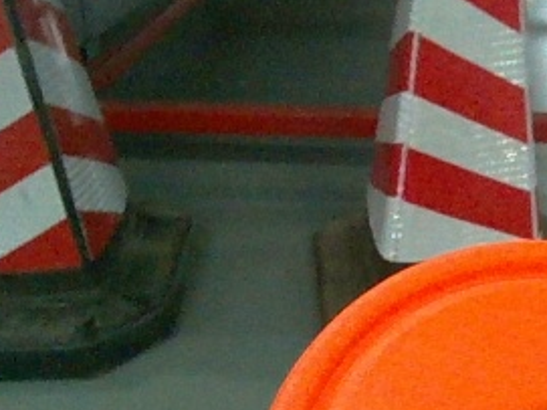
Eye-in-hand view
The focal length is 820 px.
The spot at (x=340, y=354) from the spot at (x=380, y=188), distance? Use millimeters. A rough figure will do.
996
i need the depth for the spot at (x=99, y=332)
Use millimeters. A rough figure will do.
1015
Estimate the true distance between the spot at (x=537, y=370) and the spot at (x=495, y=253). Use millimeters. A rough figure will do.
11
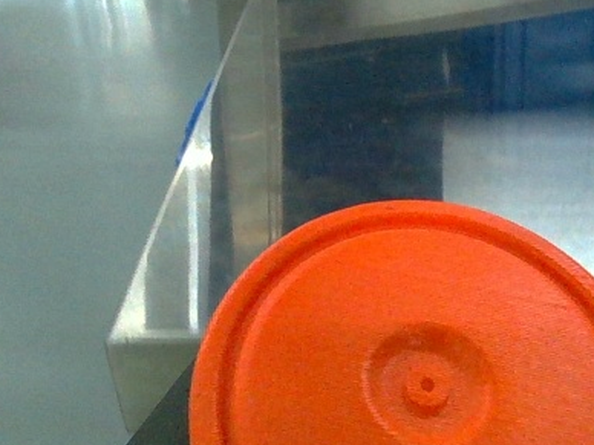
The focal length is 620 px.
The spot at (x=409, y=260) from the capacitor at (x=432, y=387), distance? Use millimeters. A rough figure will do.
14
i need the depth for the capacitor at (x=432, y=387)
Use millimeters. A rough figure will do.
64
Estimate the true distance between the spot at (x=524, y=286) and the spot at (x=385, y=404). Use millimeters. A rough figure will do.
20
